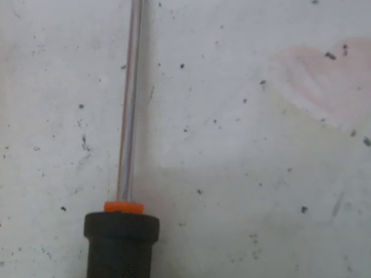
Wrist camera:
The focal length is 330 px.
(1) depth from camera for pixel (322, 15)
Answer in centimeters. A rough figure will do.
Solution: 14 cm
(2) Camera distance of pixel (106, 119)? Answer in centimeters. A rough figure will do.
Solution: 13 cm
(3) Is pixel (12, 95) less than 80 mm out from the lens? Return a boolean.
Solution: false
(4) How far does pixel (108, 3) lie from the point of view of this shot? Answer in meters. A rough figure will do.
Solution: 0.15 m
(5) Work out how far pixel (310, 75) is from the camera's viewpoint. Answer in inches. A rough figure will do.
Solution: 5 in
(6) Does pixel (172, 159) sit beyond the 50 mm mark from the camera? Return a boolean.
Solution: true
